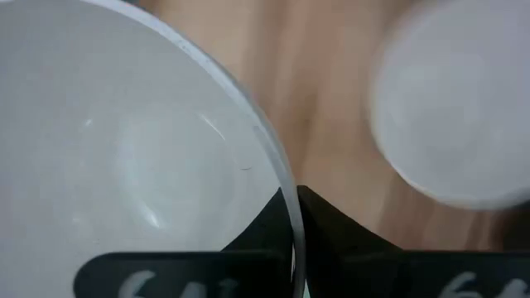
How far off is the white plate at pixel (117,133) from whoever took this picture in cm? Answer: 13.1 cm from the camera.
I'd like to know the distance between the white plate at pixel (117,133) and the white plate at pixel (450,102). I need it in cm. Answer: Around 28.2 cm, point to point.
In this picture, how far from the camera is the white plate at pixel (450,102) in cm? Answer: Depth: 25.5 cm.
